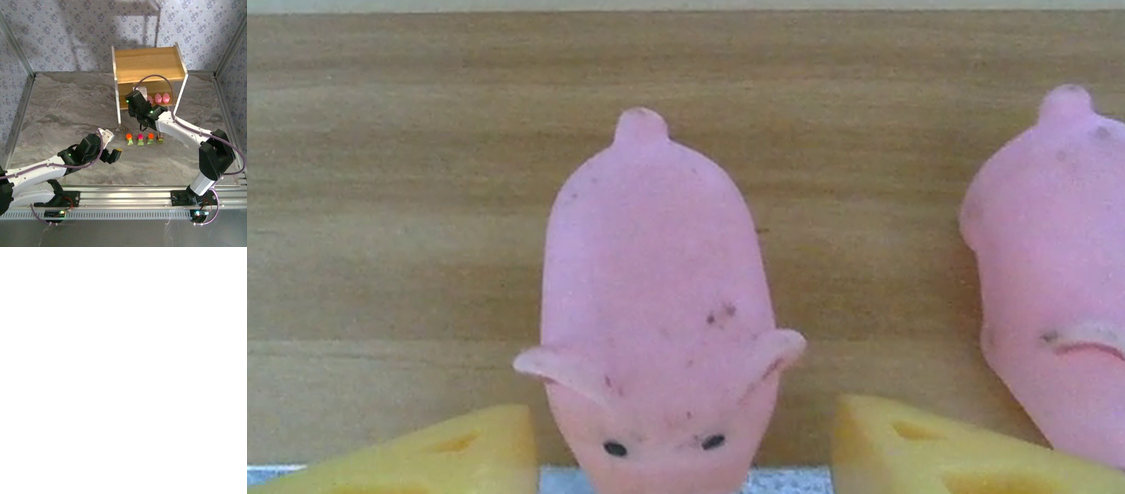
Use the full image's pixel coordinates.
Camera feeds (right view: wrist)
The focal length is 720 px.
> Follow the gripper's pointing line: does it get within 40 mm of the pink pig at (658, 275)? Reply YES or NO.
YES
